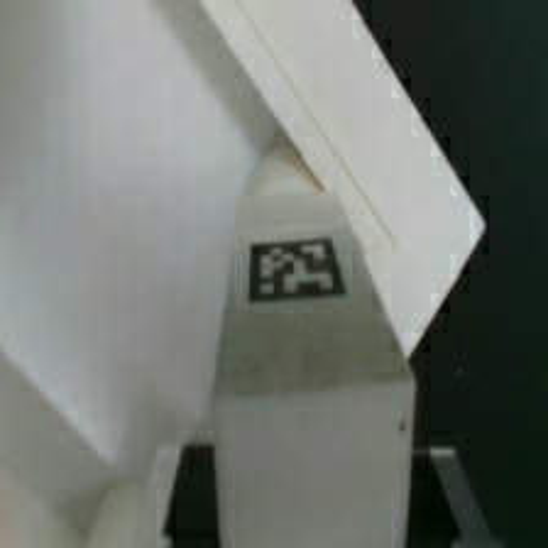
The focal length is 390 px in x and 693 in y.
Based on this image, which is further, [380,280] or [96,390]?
[96,390]

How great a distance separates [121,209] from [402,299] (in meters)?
0.11

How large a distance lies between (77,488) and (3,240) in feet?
0.23

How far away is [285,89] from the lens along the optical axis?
4.58 inches

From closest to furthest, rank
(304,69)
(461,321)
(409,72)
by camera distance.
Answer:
1. (304,69)
2. (409,72)
3. (461,321)

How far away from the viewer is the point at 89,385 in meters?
0.17

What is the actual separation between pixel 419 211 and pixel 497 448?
0.10 meters

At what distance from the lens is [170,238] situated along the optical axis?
0.511ft

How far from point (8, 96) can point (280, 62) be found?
0.10 meters

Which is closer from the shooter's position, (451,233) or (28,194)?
(451,233)

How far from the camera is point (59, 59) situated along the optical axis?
0.14 m

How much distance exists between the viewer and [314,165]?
0.12 m

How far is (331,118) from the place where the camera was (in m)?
0.12

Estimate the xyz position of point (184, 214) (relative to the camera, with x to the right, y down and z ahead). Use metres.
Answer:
(-0.037, -0.012, 0.153)

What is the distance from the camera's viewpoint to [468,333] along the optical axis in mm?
166

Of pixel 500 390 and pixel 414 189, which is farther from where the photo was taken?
pixel 500 390

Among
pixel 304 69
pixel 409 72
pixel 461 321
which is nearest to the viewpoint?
pixel 304 69

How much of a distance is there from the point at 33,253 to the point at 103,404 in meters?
0.05

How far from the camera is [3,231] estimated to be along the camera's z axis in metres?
0.16

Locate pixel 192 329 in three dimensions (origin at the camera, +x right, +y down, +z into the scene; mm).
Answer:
(-37, 14, 165)

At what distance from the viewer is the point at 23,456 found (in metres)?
0.18

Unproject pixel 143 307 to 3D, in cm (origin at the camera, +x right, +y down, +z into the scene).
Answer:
(-5.7, 0.9, 16.3)
